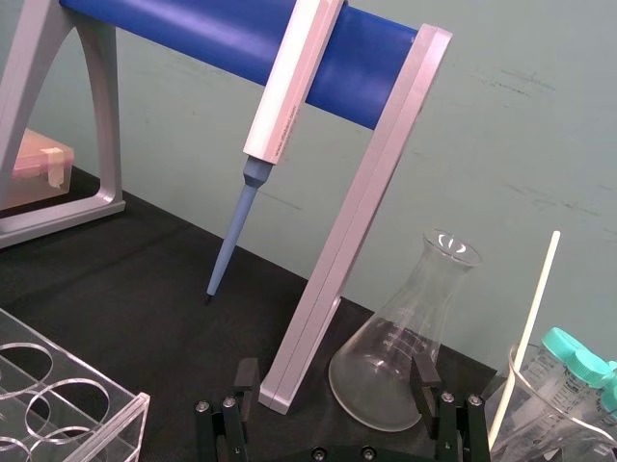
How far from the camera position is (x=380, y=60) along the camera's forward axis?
9.46 inches

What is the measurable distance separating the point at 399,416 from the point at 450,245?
13.2 centimetres

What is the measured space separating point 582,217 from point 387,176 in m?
0.481

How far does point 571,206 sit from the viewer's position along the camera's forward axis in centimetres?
56.2

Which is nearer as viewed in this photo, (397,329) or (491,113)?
(397,329)

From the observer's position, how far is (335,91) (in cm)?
24.9

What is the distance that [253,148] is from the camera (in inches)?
9.08

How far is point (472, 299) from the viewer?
2.154 ft

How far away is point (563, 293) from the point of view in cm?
60.5

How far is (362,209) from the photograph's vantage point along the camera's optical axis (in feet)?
0.802

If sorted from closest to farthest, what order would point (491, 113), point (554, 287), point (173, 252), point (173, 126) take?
point (173, 252)
point (491, 113)
point (554, 287)
point (173, 126)

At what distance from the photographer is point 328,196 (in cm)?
69.4

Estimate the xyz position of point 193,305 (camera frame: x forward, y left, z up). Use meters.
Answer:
(0.348, 0.109, -0.063)

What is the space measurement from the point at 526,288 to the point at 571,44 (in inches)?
14.24

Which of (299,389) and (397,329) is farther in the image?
(299,389)

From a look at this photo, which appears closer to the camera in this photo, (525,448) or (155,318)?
(525,448)

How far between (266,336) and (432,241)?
0.569 ft

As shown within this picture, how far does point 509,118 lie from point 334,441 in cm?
50.4

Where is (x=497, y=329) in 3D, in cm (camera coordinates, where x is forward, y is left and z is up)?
(65.8, -32.4, -16.2)

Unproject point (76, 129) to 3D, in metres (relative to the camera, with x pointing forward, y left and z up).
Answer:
(0.840, 0.526, 0.241)

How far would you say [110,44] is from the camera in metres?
0.331

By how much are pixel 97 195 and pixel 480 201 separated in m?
0.539

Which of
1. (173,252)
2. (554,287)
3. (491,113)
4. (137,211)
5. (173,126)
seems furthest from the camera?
(173,126)
